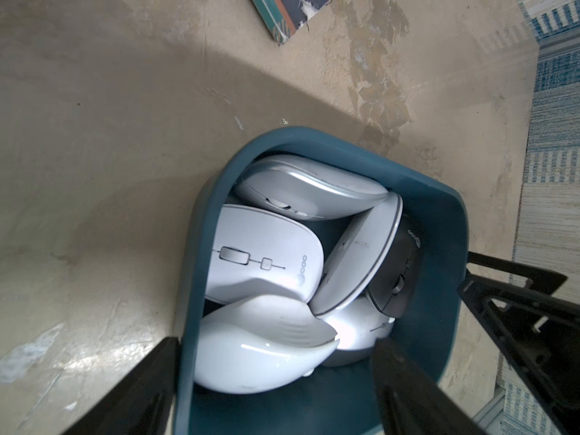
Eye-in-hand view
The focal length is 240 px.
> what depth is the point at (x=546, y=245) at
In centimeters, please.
57.1
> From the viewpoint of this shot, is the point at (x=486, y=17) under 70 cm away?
Yes.
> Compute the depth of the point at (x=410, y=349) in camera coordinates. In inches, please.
9.0
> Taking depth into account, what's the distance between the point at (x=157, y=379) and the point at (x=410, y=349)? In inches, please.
8.9
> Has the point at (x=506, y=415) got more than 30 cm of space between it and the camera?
Yes.
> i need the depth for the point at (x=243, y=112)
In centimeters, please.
15.5
